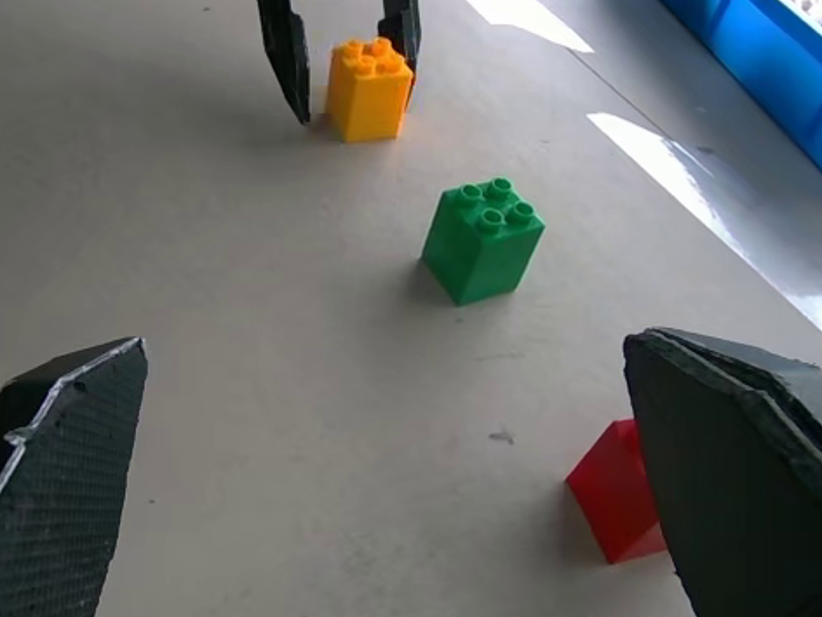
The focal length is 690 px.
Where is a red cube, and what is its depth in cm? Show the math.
Position in the image: (620, 492)
Endpoints: (598, 439), (627, 559)
Span in pixels = sqrt((627 - 598)**2 + (559 - 439)**2) = 123 px
True span ~ 3.6 cm
Distance from the camera = focal length * true span / span in pixels = 690 * 3.6 / 123 = 20.2 cm
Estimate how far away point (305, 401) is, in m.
0.23
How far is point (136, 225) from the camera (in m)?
0.28
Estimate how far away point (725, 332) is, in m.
0.29
